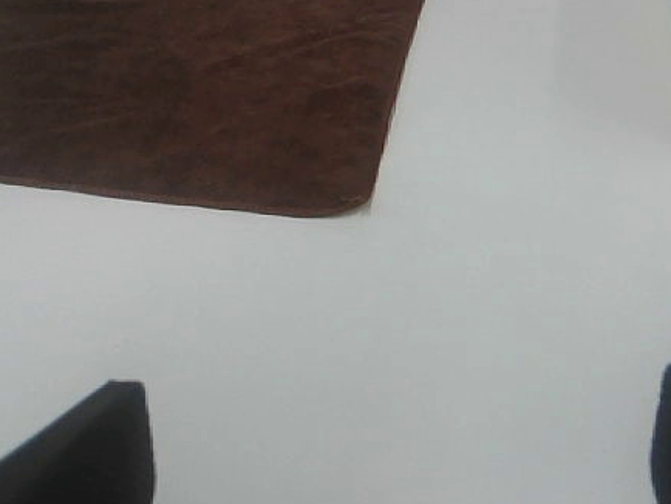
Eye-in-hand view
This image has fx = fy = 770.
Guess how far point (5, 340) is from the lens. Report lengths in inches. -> It's about 16.2 in away.
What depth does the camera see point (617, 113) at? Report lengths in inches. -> Close to 18.8 in.
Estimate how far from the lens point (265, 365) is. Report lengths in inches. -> About 15.4 in from the camera.
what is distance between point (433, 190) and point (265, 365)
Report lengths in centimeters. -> About 14.4 cm, straight-line.
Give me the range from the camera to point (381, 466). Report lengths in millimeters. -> It's roughly 356 mm from the lens.
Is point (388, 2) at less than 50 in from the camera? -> Yep.
